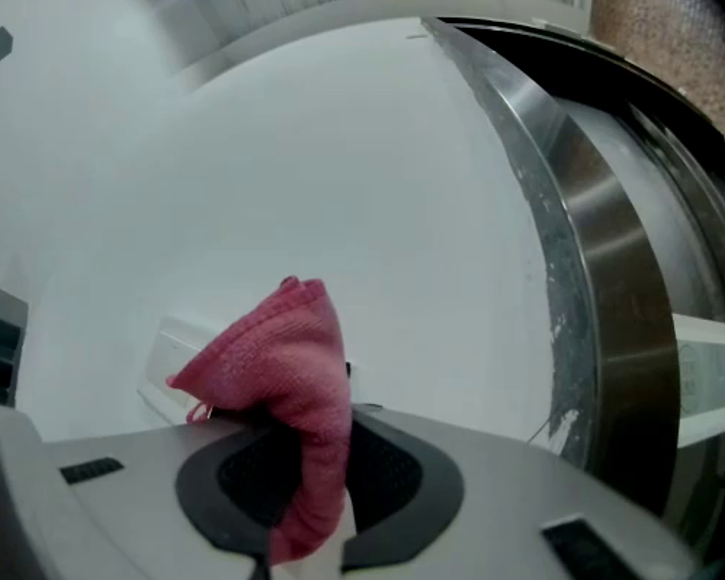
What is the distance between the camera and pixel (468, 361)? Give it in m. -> About 0.108 meters
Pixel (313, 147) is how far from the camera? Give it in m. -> About 0.209 meters
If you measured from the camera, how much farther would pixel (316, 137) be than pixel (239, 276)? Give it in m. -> About 0.069 meters
